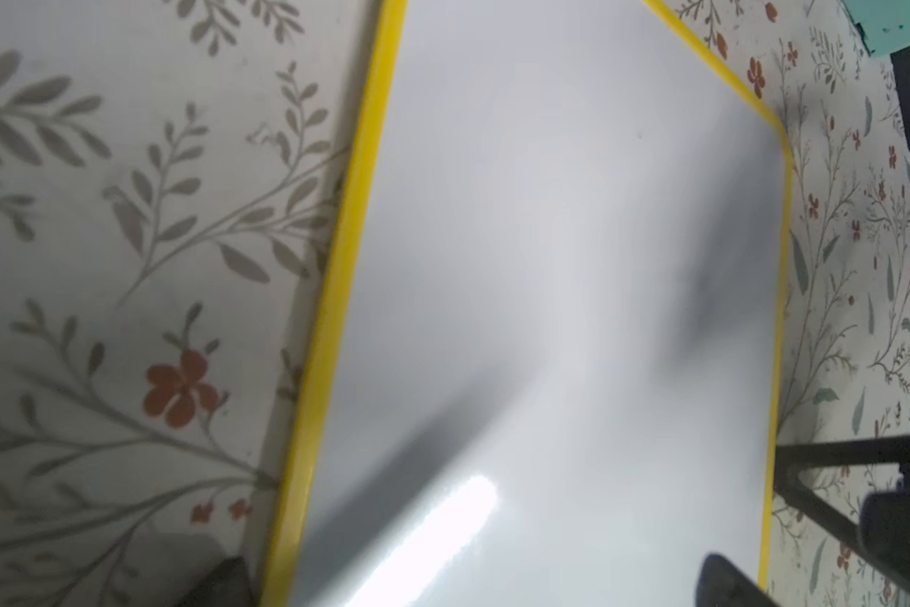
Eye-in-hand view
1. Work out how far left or right the whiteboard at pixel x=530, y=456 is from the claw.
1.7cm right to line up with the whiteboard at pixel x=530, y=456.
2. Is the whiteboard at pixel x=530, y=456 still farther away than 9.9cm along the line the tool tip is pointing? (Y/N)
N.
